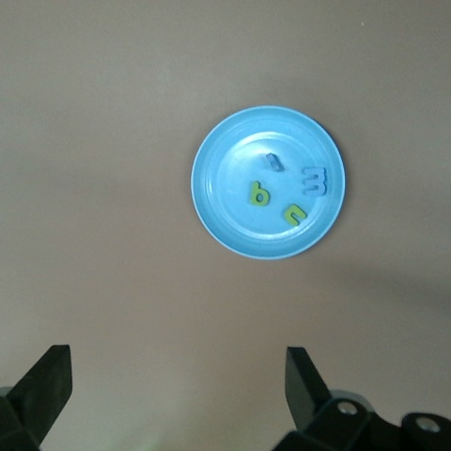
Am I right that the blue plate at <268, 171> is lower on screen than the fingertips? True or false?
false

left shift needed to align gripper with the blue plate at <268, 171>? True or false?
false

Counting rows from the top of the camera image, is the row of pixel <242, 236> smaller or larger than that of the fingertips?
smaller

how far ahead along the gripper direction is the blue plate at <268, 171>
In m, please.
0.336

